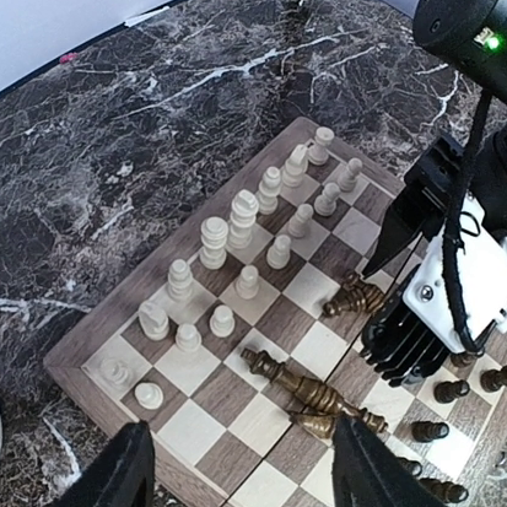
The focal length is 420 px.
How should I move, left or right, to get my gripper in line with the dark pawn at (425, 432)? Right!
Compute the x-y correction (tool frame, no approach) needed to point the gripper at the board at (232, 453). 0.4 cm left and 13.2 cm down in the end effector's frame.
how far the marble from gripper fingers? I'd put it at 29.3 cm.
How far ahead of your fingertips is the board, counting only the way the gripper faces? The board: 8.5 cm.
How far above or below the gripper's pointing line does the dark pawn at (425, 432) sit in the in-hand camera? Just 12.7 cm down.
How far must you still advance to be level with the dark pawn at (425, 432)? Around 8.6 cm to go.
